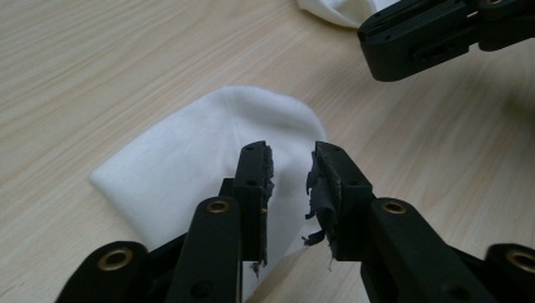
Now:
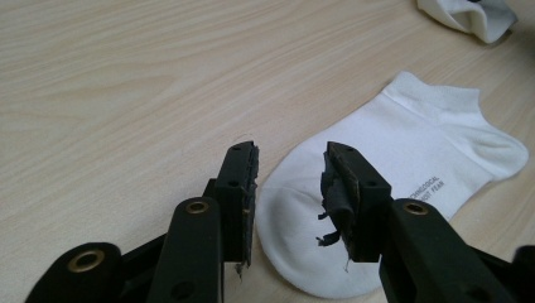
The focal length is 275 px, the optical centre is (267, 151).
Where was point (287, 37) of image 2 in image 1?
[112, 96]
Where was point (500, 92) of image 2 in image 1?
[401, 110]
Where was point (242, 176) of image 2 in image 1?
on the gripper
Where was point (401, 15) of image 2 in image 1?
[280, 24]
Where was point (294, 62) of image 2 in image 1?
[117, 135]
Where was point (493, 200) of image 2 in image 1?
hidden
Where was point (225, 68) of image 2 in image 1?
[6, 172]
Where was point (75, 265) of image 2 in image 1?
on the gripper
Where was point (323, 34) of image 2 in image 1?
[166, 79]
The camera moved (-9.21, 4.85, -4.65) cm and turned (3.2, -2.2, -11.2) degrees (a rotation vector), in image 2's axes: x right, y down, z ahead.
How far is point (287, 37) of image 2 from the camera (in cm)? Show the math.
In image 1: (112, 96)
Lens distortion: small
With the camera's turn undone = (112, 96) rotated by (-3.2, 2.2, 11.2) degrees = (139, 86)
Disparity in x = 139 - 287 = -148 px
Pixels from centre = 139 - 267 = -128 px
Depth = (focal length * move right - pixels from centre * move ahead) / disparity = (275 * (-9.21) - (-128) * (-4.65)) / (-148) = (-2532.75 - 595.2) / (-148) = -3127.95 / (-148) = 21.1 cm
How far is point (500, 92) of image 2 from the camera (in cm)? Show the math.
In image 1: (401, 110)
Lens distortion: small
With the camera's turn undone = (401, 110) rotated by (-3.2, 2.2, 11.2) degrees = (418, 153)
Disparity in x = 418 - 500 = -82 px
Pixels from centre = 418 - 267 = 151 px
Depth = (focal length * move right - pixels from centre * move ahead) / disparity = (275 * (-9.21) - 151 * (-4.65)) / (-82) = (-2532.75 - (-702.15)) / (-82) = -1830.6 / (-82) = 22.3 cm
